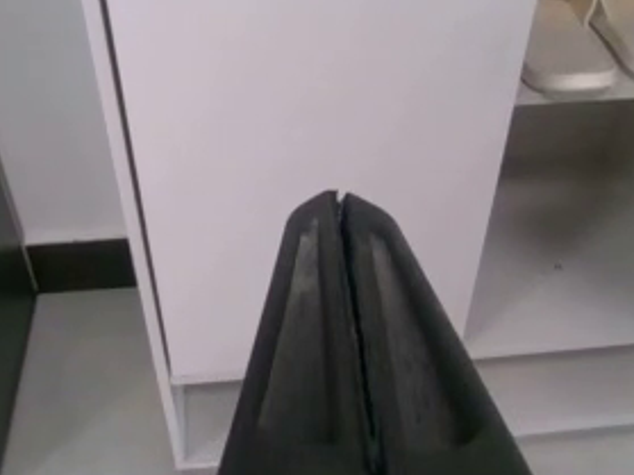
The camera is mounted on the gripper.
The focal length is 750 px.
Need depth of the point at x=80, y=264 from the camera. I need it in cm. Answer: about 85.1 cm
Give the depth of the point at x=351, y=23 relative to the camera. I need it in cm. Answer: about 42.1 cm
Which is at less depth: the point at x=35, y=396 or the point at x=430, y=214? Answer: the point at x=430, y=214
Which of these is closer to the viewer: the point at x=262, y=137 or the point at x=557, y=289? Answer: the point at x=262, y=137
Where along the depth axis is the point at x=260, y=221, counting from the camera? I need it in cm. Answer: about 50.5 cm
